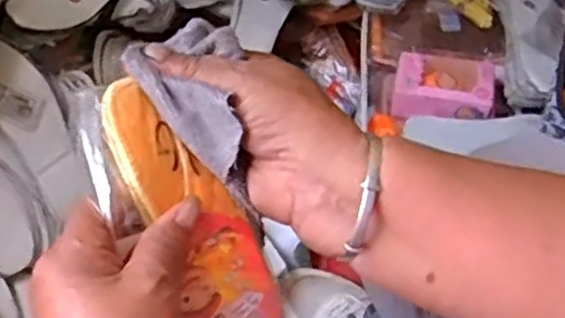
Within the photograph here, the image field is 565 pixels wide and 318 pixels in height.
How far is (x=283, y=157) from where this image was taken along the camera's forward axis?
1.175ft

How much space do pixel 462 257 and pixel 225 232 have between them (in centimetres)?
11.4

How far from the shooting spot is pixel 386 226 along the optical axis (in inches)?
13.88

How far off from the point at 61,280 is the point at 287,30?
28.31 inches

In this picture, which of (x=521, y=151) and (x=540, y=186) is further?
(x=521, y=151)

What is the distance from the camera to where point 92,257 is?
0.32 m

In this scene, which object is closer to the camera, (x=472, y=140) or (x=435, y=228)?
(x=435, y=228)

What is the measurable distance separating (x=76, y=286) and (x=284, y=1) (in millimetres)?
666

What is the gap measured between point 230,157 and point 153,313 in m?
0.09

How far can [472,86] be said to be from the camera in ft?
2.84

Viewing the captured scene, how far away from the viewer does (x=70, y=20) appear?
2.895 feet

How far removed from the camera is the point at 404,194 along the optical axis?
1.136 ft

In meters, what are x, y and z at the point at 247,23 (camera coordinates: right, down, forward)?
(-0.043, -0.166, 0.930)

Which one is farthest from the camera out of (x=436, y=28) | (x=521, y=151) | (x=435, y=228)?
(x=436, y=28)

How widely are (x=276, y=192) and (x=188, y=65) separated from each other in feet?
0.25

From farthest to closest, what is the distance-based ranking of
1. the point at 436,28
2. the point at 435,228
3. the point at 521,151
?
the point at 436,28 > the point at 521,151 > the point at 435,228

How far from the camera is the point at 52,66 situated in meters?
0.91

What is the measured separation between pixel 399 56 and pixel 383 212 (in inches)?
22.98

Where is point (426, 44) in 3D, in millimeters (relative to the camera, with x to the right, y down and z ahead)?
(175, -139, 932)

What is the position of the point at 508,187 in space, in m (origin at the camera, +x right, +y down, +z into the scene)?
(0.108, 0.014, 0.365)

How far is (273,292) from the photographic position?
38.0 cm

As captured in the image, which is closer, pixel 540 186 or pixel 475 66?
pixel 540 186

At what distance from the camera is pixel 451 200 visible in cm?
34.8
